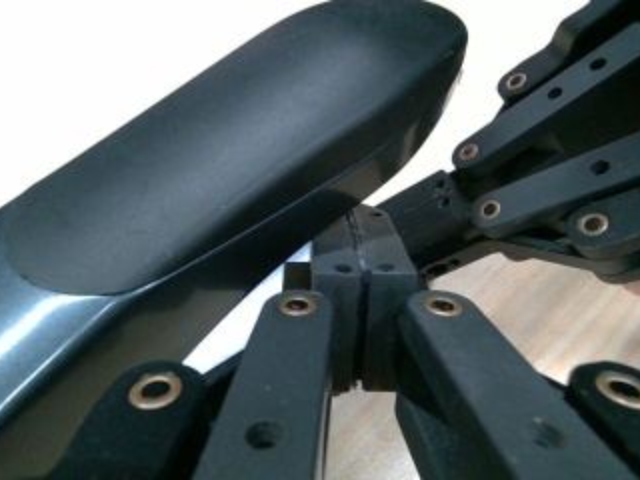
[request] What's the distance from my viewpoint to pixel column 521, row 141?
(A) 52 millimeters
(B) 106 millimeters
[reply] B
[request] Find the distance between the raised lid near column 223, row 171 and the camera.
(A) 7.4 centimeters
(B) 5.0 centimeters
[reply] A
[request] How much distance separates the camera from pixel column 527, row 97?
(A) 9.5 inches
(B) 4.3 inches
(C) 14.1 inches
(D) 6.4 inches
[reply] B
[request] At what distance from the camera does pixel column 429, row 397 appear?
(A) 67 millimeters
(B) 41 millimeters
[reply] A
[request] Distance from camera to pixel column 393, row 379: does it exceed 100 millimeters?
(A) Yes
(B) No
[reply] B
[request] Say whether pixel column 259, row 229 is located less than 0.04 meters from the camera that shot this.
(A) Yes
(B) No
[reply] B
